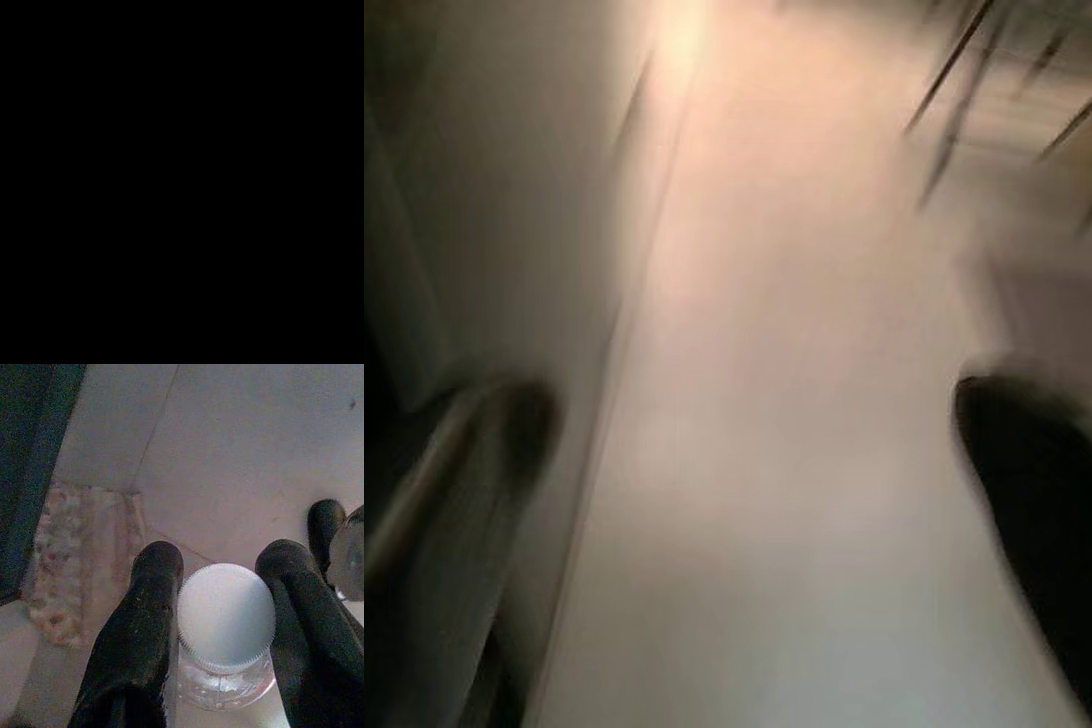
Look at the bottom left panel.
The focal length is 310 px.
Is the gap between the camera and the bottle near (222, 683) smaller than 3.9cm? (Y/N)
N
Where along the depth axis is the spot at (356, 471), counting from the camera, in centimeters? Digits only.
53.7
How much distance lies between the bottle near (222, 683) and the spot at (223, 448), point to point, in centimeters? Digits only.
55.1
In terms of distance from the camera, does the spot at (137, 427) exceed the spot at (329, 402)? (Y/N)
Y
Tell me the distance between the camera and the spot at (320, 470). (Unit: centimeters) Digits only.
55.2
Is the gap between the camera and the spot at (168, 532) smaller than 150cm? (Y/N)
Y
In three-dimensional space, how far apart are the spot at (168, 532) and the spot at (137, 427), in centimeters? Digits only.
21.4
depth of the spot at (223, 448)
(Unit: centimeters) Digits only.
58.7
